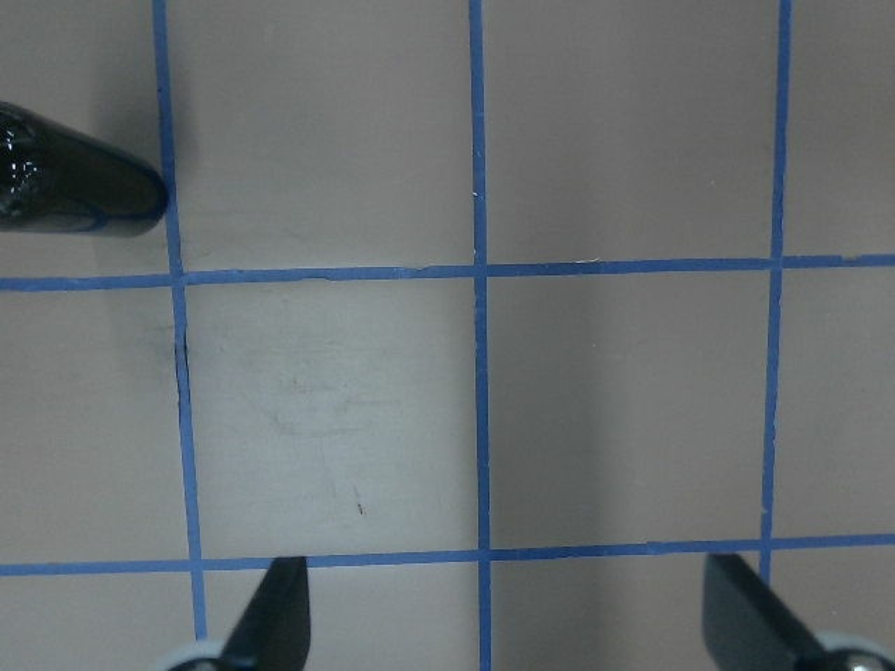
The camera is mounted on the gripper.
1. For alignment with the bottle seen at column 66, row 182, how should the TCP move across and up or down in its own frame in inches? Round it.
left: 9; up: 5
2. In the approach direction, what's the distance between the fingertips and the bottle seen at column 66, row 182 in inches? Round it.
9
